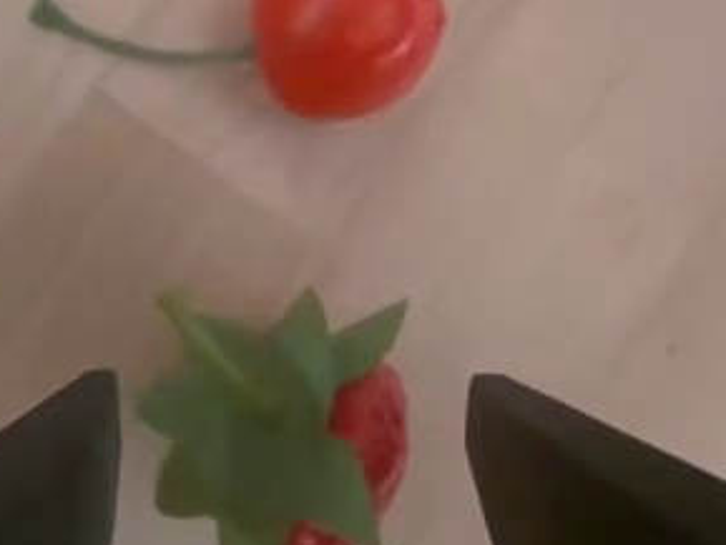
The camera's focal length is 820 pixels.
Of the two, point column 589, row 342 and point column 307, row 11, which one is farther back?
Probably point column 589, row 342.
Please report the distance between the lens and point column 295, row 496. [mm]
About 108mm from the camera.
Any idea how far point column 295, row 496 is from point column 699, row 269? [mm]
My estimate is 89mm.
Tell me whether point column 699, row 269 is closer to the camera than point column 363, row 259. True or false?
False.
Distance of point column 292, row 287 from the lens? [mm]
The camera is 130mm from point column 292, row 287.
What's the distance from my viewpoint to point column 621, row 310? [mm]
I'd estimate 153mm.
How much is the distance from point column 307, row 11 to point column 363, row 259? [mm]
Looks like 43mm.
